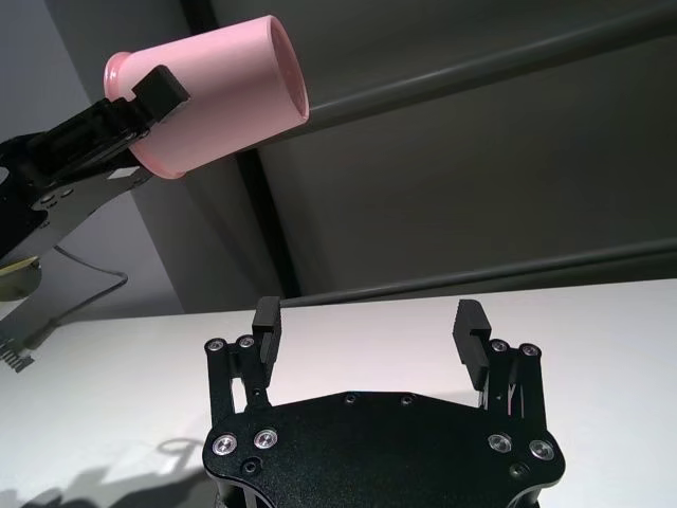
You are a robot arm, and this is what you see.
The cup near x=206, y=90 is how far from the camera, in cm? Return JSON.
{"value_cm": 19.8}

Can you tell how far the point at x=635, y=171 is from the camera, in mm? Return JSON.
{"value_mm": 792}

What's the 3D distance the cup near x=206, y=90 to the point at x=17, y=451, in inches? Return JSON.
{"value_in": 17.3}

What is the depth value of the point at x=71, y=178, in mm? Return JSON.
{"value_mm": 197}

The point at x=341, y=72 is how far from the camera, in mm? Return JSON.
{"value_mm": 839}

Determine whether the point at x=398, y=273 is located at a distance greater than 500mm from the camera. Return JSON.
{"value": true}

